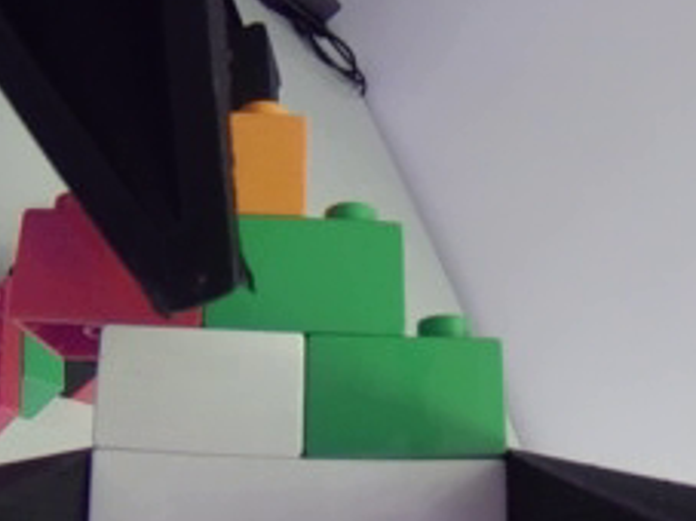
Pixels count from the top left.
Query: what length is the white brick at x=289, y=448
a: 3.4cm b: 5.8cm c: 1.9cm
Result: a: 3.4cm
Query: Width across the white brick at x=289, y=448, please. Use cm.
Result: 2.0cm.
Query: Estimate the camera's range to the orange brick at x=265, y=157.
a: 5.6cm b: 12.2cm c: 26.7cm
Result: b: 12.2cm
